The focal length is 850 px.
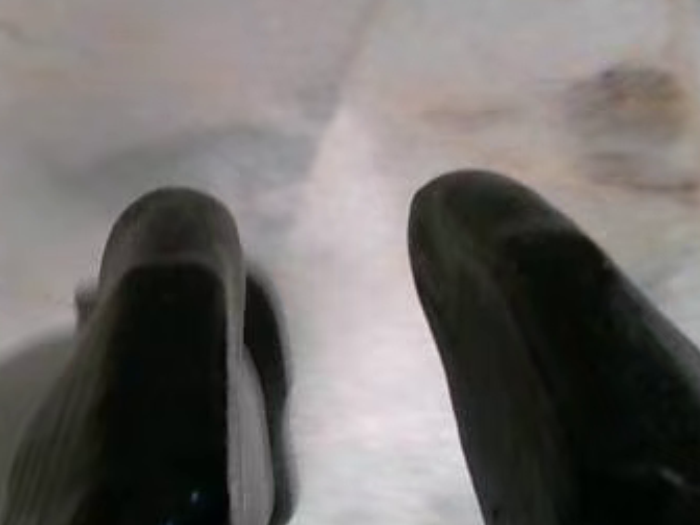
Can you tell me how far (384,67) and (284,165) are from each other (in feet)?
0.339

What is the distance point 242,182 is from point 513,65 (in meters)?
0.216

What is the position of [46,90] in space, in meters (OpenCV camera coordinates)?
(-0.230, -0.130, 0.609)

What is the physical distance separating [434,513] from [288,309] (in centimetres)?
18.1

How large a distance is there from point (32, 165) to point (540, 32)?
0.392m

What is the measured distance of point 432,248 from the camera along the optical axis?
0.096 m

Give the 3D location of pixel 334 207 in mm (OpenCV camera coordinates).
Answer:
(-13, -41, 623)

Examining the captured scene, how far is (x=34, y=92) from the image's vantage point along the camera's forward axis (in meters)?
0.609

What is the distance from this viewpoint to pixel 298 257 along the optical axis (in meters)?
0.623

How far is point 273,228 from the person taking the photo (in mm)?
621

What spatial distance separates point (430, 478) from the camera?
0.636 meters

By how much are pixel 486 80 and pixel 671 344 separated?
0.581 m

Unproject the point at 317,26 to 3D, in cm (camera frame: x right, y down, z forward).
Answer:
(-2.4, -17.6, 61.7)

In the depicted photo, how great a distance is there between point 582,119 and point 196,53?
0.945 ft

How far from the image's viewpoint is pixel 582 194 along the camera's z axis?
64.0 cm

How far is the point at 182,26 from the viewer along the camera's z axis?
0.611m

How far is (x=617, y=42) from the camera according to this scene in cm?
63.4

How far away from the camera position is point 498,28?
62.7 centimetres
